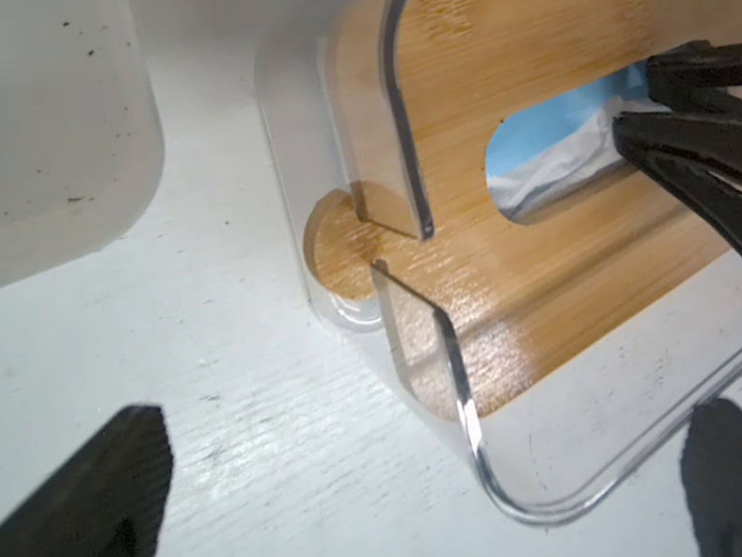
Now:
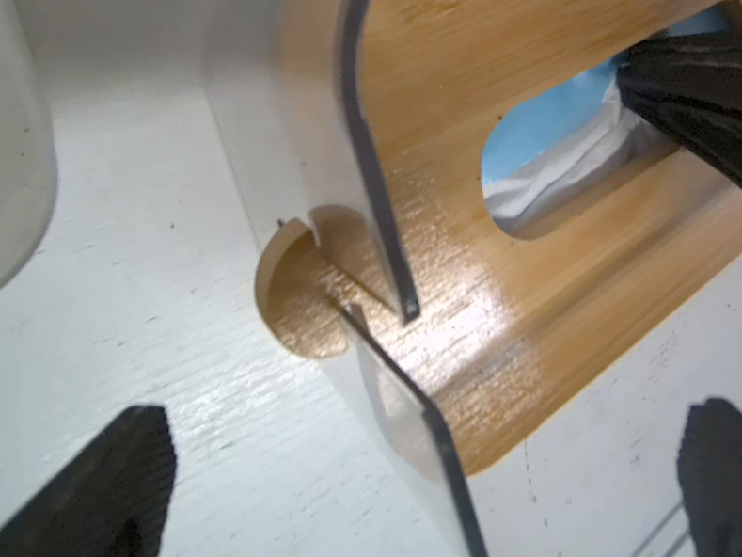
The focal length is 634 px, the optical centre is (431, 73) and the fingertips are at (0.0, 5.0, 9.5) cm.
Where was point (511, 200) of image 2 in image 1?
[507, 195]
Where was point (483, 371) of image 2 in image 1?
[489, 328]
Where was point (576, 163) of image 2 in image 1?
[564, 169]
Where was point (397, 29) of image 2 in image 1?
[421, 44]
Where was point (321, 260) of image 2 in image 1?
[357, 220]
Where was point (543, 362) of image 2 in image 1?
[539, 329]
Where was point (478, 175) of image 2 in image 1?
[482, 167]
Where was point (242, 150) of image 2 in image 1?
[284, 155]
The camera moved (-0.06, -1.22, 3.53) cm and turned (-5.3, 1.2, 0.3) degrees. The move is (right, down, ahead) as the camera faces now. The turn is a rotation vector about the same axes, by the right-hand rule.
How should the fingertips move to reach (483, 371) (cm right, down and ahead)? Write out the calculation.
Same point in image 1: (489, 328)
Lens distortion: small
With the camera's turn undone = (489, 328) rotated by (5.3, -1.2, -0.3) degrees = (475, 262)
Disparity in y = 262 - 371 = -109 px
Pixels from centre = 262 - 73 = 189 px
Depth = (focal length * move down - pixels from centre * move ahead) / disparity = (634 * (-1.22) - 189 * 3.53) / (-109) = (-773.48 - 667.17) / (-109) = -1440.65 / (-109) = 13.2 cm
Right of the camera ~ 1.1 cm
Down from the camera ~ 5.8 cm
From the fingertips = (right, down, depth) - fingertips = (1.1, 5.8, 13.2) - (0.0, 5.0, 9.5) = (1.1, 0.8, 3.7) cm
Would the fingertips close on that exact spot? no
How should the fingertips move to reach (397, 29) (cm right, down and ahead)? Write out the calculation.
Same point in image 1: (421, 44)
Lens distortion: small
With the camera's turn undone = (421, 44) rotated by (5.3, -1.2, -0.3) degrees = (407, -15)
Disparity in y = -15 - 29 = -44 px
Pixels from centre = -15 - 73 = -88 px
Depth = (focal length * move down - pixels from centre * move ahead) / disparity = (634 * (-1.22) - (-88) * 3.53) / (-44) = (-773.48 - (-310.64)) / (-44) = -462.84 / (-44) = 10.5 cm
Right of the camera = (x - centre x) * depth / focal length = (397 - 431) * 10.5 / 634 = -0.6 cm
Down from the camera = (y - centre y) * depth / focal length = (29 - 73) * 10.5 / 634 = -0.7 cm
From the fingertips = (right, down, depth) - fingertips = (-0.6, -0.7, 10.5) - (0.0, 5.0, 9.5) = (-0.6, -5.7, 1.0) cm
Would the fingertips close on that exact spot? no
